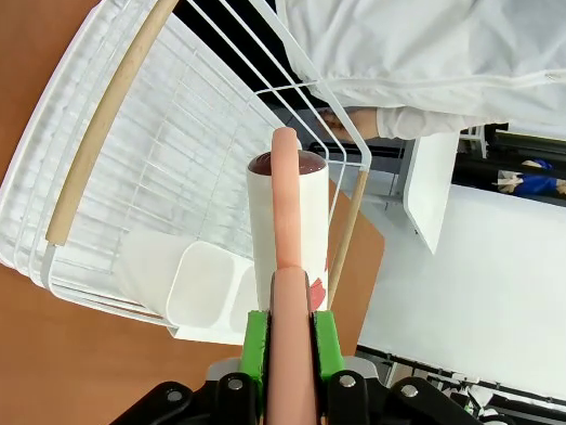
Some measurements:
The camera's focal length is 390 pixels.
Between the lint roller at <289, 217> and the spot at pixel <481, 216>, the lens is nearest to the lint roller at <289, 217>.
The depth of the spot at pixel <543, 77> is 0.42 meters.
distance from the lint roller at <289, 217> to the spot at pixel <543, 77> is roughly 0.46 meters
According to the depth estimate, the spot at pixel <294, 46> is 0.42 meters from the camera.
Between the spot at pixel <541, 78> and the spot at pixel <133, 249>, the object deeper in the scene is the spot at pixel <541, 78>.
